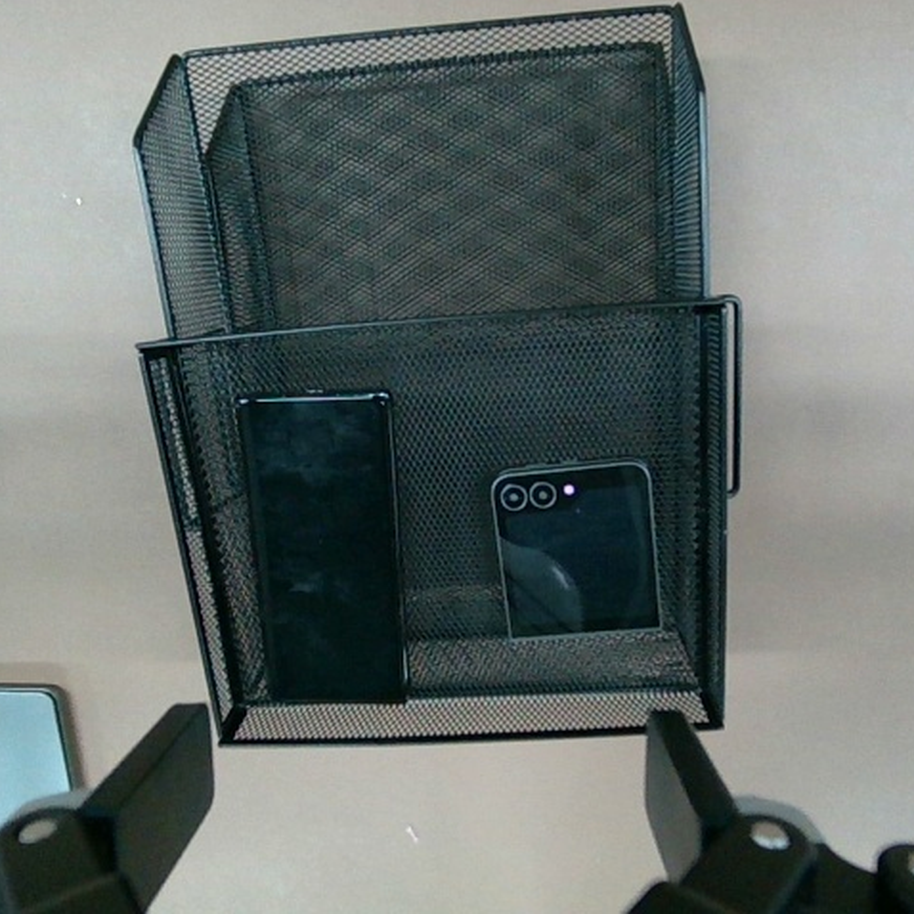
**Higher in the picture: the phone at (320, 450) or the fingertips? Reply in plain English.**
In the picture, the phone at (320, 450) appears higher than the fingertips.

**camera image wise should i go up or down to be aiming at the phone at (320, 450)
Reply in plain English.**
Up in the wrist-cam view.

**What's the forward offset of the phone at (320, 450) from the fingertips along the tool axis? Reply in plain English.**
About 7.3 inches.

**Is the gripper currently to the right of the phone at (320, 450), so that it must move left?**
yes

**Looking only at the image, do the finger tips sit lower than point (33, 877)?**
No.

